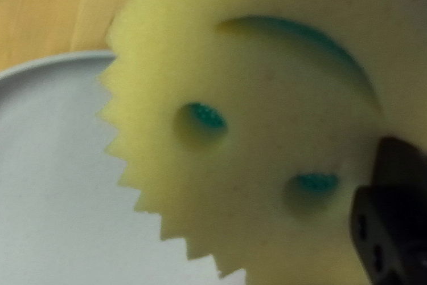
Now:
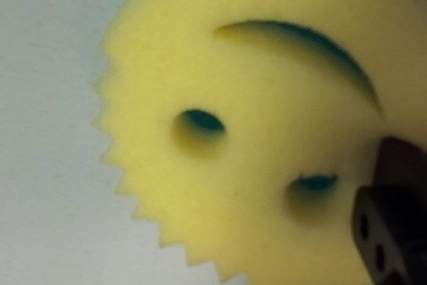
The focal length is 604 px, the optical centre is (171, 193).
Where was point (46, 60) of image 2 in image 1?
[93, 185]
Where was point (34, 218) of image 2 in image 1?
[67, 282]
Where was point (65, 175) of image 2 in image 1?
[93, 258]
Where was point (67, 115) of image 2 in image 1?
[101, 220]
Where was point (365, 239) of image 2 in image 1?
on the gripper
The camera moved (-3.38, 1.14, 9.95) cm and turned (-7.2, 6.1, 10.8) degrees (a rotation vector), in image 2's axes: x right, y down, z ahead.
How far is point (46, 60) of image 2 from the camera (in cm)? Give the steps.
In image 1: (93, 185)
Lens distortion: small
Corrected for the turn = (93, 185) rotated by (7.2, -6.1, -10.8) degrees = (18, 129)
Parallax in y = 129 - 60 = 69 px
Pixels from centre = 129 - 193 = -64 px
Depth = (focal length * move down - pixels from centre * move ahead) / parallax = (604 * 1.14 - (-64) * 9.95) / 69 = (688.56 - (-636.8)) / 69 = 1325.36 / 69 = 19.2 cm
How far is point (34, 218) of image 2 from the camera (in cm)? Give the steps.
In image 1: (67, 282)
Lens distortion: small
Corrected for the turn = (67, 282) rotated by (7.2, -6.1, -10.8) degrees = (13, 231)
Parallax in x = 13 - 34 = -21 px
Pixels from centre = 13 - 171 = -158 px
Depth = (focal length * move right - pixels from centre * move ahead) / parallax = (604 * (-3.38) - (-158) * 9.95) / (-21) = (-2041.52 - (-1572.1)) / (-21) = -469.42 / (-21) = 22.4 cm
